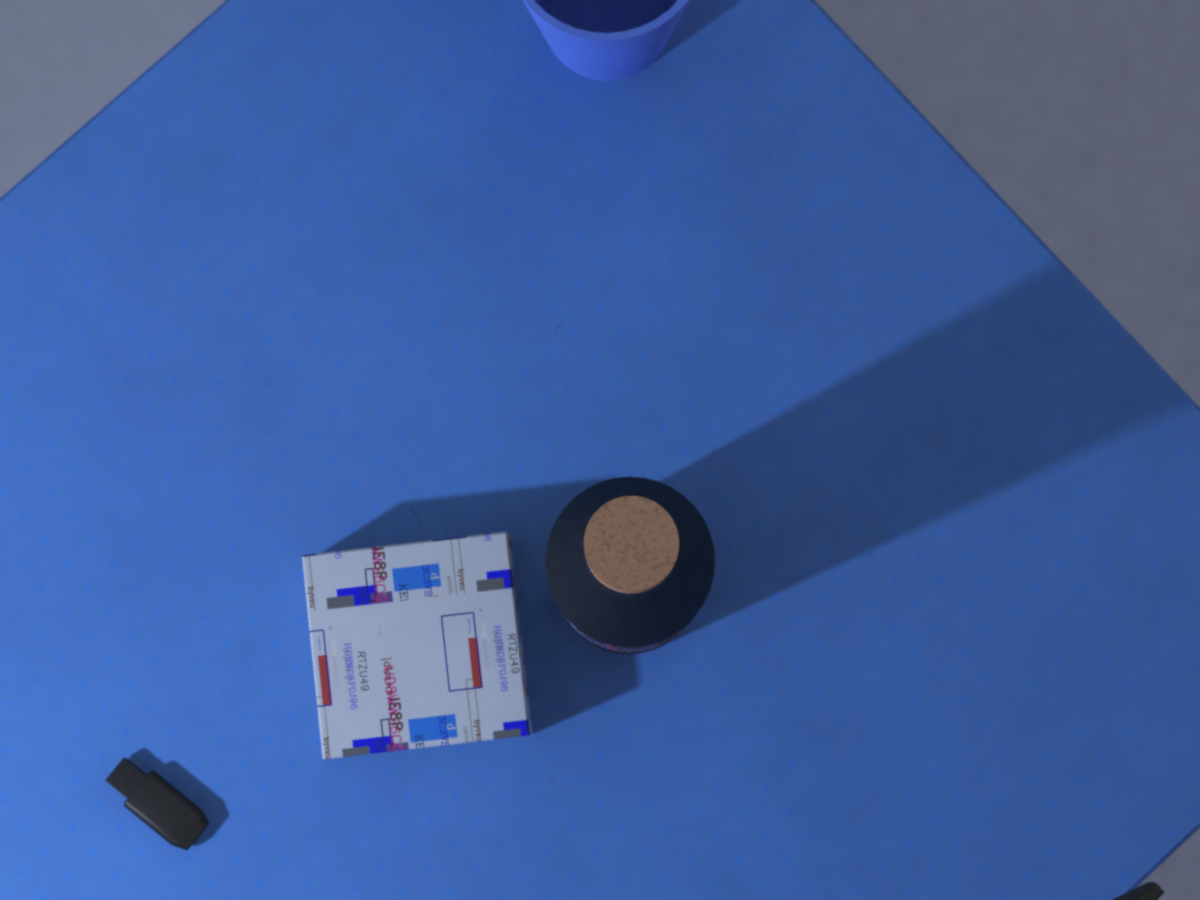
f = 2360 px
Would a 27 millimetres slot accommodate the bottle widthwise? Reply YES or NO.
=> NO.
Give me the longest visible dimension of the USB stick. (in millimetres)
=> 44 millimetres.
What's the USB stick's width? (in millimetres)
=> roughly 19 millimetres
Any idea how wide the box is? (in millimetres)
=> Roughly 84 millimetres.
